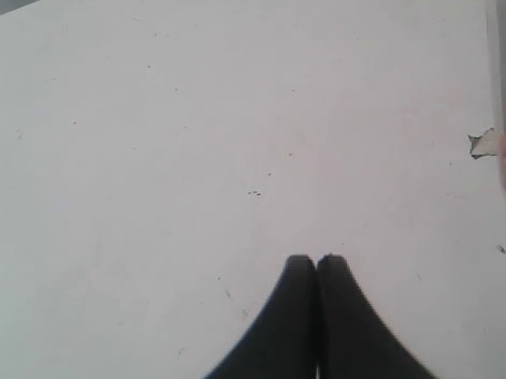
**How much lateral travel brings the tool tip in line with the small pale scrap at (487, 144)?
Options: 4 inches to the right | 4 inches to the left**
4 inches to the right

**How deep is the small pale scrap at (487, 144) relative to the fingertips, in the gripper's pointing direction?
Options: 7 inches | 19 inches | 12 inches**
7 inches

